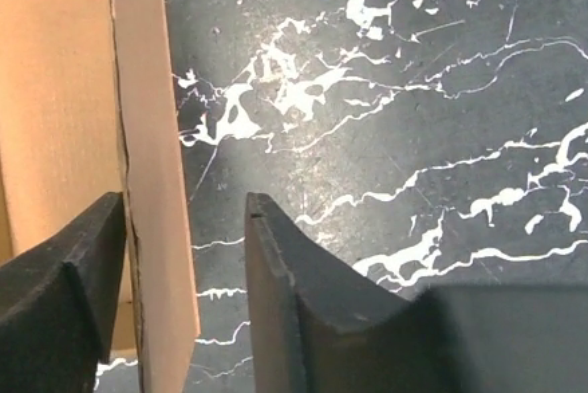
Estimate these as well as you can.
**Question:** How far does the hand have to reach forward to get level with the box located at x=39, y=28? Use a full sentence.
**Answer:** The approach depth from the fingertips to the box located at x=39, y=28 is about 146 millimetres.

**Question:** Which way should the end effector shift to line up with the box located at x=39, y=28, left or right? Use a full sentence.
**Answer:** To reach the box located at x=39, y=28, the hand has to go left.

